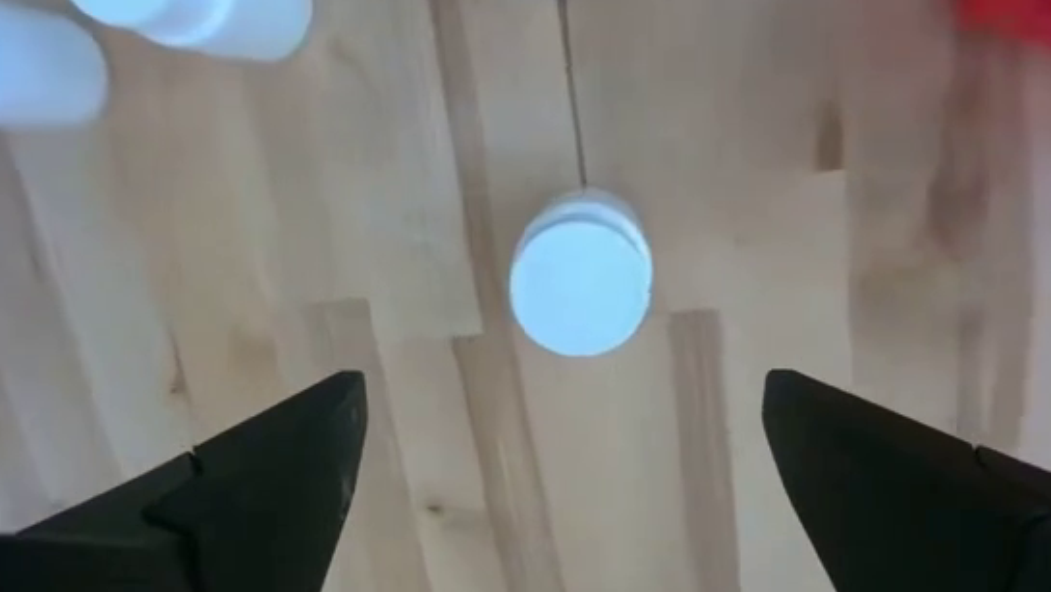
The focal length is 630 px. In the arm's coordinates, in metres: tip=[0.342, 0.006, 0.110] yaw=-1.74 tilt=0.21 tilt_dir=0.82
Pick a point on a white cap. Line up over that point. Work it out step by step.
White cap: at (583, 269)
Where the gripper would land: (599, 319)
Gap right in the image ≈ -0.005 m
Gap up in the image ≈ 0.012 m
Image right, in the arm's axes = (cos(yaw), sin(yaw)) = (cos(-1.74), sin(-1.74)) = (-0.168, -0.986)
Image up, in the arm's axes = (-sin(yaw), cos(yaw)) = (0.986, -0.168)
Move = gap right × image right + gap up × image up = -0.005 × (-0.168, -0.986) + 0.012 × (0.986, -0.168) = (0.013, 0.003) m
New position = tip + move = (0.342, 0.006) + (0.013, 0.003) = (0.355, 0.009) m
Distance to move = √(0.013² + 0.003²) = 0.013 m
Already lined up (within 0.02 m)? 0.013 < 0.02, so yes
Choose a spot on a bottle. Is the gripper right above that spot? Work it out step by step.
Bottle: at (8, 70)
Where the gripper would land: (599, 319)
Gap right in the image ≈ -0.188 m
Gap up in the image ≈ 0.066 m
Image right, in the arm's axes = (cos(yaw), sin(yaw)) = (cos(-1.74), sin(-1.74)) = (-0.168, -0.986)
Image up, in the arm's axes = (-sin(yaw), cos(yaw)) = (0.986, -0.168)
Move = gap right × image right + gap up × image up = -0.188 × (-0.168, -0.986) + 0.066 × (0.986, -0.168) = (0.097, 0.174) m
New position = tip + move = (0.342, 0.006) + (0.097, 0.174) = (0.439, 0.180) m
Distance to move = √(0.097² + 0.174²) = 0.199 m
Lined up (within 0.02 m)? 0.199 ≥ 0.02, so no
